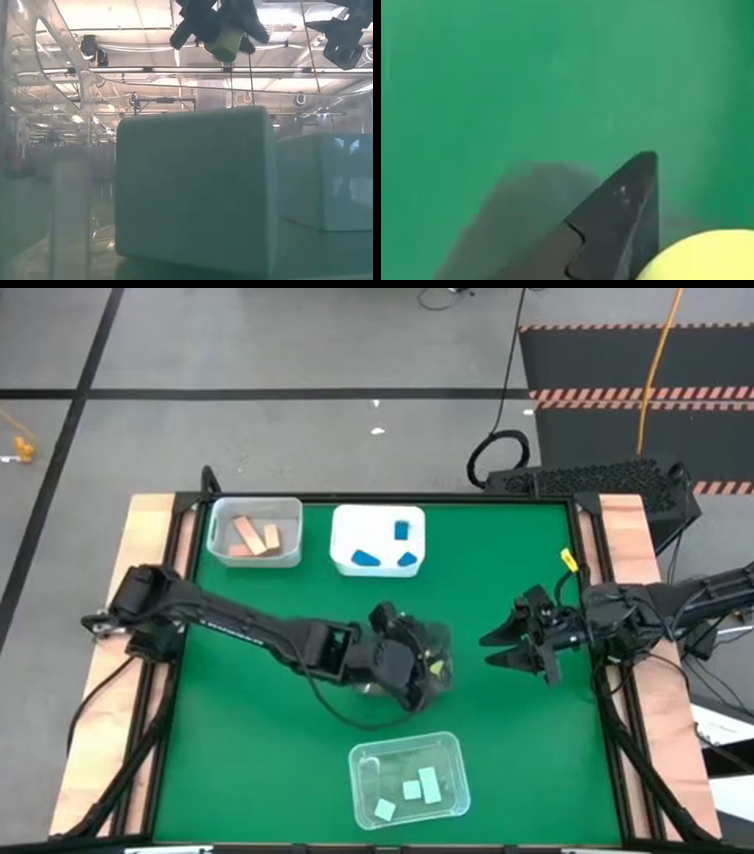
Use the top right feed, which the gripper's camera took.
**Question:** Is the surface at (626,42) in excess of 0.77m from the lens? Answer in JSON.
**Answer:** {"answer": false}

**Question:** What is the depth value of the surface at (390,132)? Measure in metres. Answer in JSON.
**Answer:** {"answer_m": 0.354}

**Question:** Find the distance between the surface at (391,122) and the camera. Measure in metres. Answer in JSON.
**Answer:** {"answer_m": 0.358}

